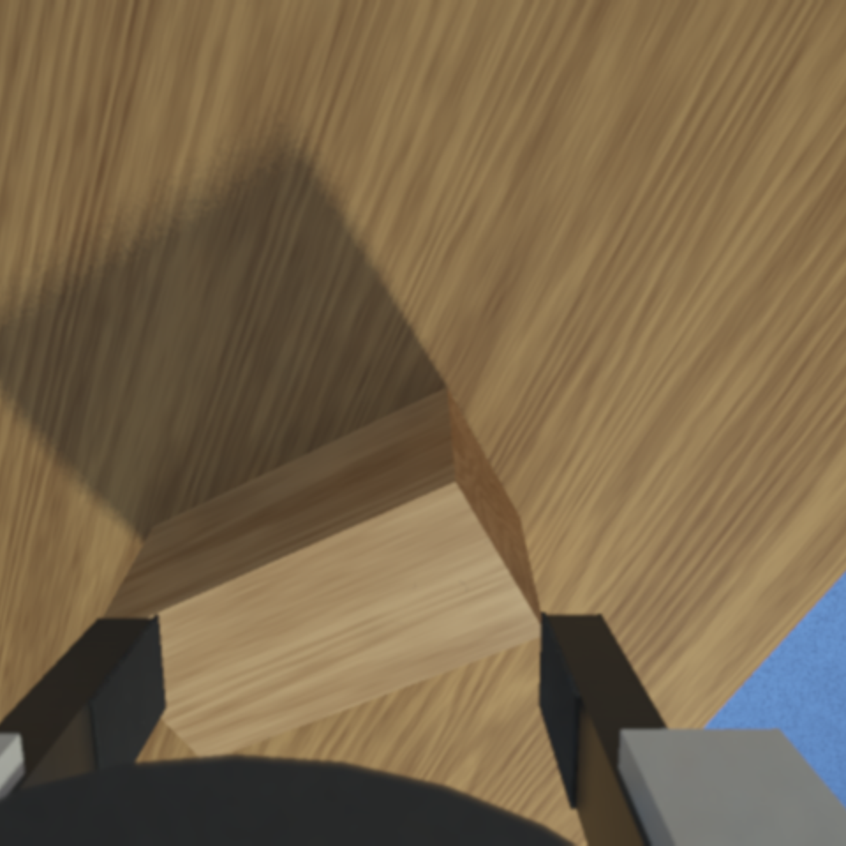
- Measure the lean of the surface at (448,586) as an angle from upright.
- 90°
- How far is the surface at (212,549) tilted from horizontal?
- 90°
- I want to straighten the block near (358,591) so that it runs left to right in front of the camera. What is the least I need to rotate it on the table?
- 28°
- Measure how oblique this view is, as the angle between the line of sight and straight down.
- 27°
